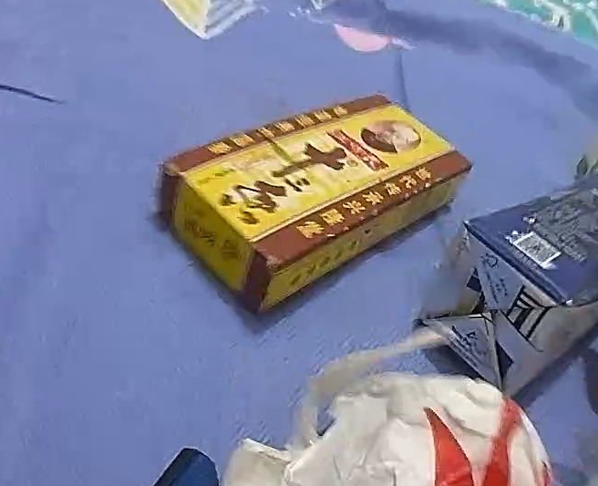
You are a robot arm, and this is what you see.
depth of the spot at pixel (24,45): 258mm
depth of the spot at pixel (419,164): 228mm
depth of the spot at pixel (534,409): 186mm
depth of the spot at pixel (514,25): 434mm
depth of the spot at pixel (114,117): 234mm
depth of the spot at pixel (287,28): 335mm
